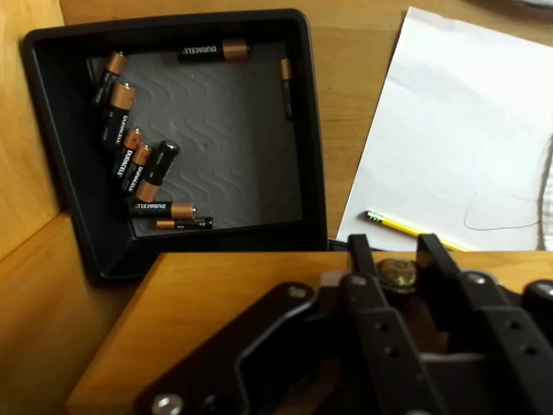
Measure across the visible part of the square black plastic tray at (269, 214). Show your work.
Real size ≈ 16.9 cm
Edges: (52, 158), (318, 129)
Apparent size = √((318 − 52)² + (158 − 129)²) = 268 px
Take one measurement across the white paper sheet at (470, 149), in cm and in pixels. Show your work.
Real size ≈ 14.6 cm
Edges: (373, 122), (543, 171)
Apparent size = √((543 − 373)² + (171 − 122)²) = 177 px
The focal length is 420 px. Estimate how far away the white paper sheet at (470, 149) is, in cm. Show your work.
Distance from the camera = focal length × real size ÷ apparent size = 420 × 14.6 ÷ 177 = 34.6 cm
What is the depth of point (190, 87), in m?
0.30
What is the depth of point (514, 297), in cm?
12.7
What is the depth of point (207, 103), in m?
0.30
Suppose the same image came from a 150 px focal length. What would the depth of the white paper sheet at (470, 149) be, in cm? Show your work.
Distance from the camera = focal length × real size ÷ apparent size = 150 × 14.6 ÷ 177 = 12.4 cm
